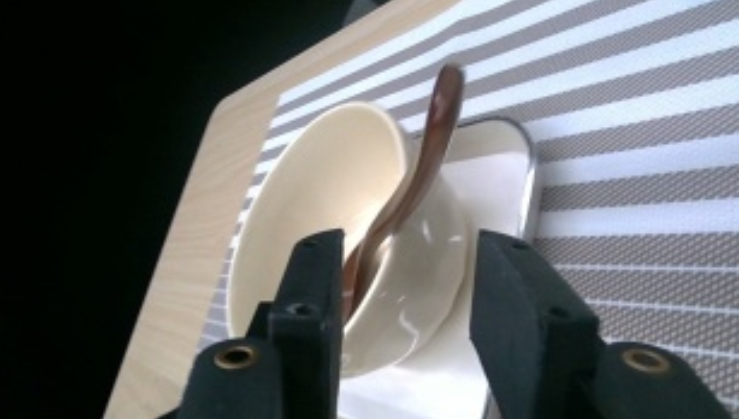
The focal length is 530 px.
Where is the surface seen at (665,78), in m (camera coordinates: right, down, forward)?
(0.110, -0.049, 0.199)

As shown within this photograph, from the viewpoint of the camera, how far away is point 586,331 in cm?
7.0

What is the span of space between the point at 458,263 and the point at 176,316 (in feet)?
1.163

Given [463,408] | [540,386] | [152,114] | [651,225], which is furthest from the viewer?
[152,114]

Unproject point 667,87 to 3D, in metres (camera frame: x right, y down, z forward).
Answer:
(0.110, -0.045, 0.197)

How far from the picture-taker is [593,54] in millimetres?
229

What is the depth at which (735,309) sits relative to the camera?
0.501 ft

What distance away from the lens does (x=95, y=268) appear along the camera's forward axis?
42.05 inches

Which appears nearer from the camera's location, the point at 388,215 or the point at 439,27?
the point at 388,215

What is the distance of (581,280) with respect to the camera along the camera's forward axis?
0.631 feet

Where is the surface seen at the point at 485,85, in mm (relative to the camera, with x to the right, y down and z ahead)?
(59, -64, 275)

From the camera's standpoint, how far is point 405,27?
1.179 feet

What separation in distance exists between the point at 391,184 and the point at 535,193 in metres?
0.071

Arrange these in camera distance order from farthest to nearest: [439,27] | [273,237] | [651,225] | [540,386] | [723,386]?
[439,27]
[273,237]
[651,225]
[723,386]
[540,386]

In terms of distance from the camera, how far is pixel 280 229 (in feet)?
0.884

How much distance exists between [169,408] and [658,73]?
0.413 meters

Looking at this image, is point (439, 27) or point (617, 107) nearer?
point (617, 107)

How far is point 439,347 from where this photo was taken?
22.6 cm

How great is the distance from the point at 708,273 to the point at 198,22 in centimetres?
126.5

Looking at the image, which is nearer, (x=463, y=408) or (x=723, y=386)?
(x=723, y=386)

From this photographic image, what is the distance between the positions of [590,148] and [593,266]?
1.97 inches

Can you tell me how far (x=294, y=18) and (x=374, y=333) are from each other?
1.346 meters

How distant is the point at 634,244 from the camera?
0.600 ft
